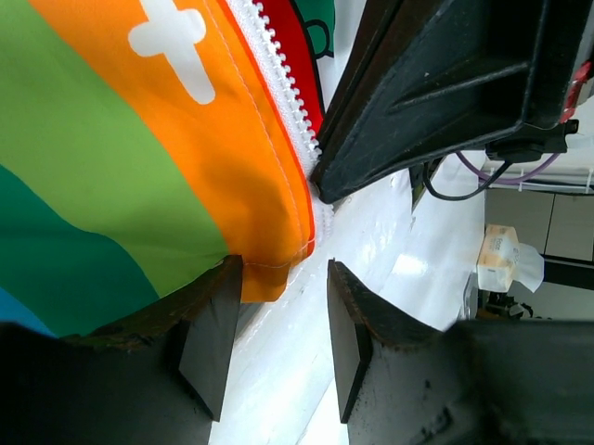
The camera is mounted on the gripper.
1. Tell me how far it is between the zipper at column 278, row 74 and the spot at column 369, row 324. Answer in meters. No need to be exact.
About 0.07 m.
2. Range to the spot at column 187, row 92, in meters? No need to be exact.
About 0.11 m.
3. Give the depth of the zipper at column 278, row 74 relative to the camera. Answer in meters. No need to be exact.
About 0.11 m.
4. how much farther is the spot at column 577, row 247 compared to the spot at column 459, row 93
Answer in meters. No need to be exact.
About 2.86 m.
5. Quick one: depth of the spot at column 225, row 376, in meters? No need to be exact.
About 0.12 m.
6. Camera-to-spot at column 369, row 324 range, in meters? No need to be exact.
About 0.08 m.
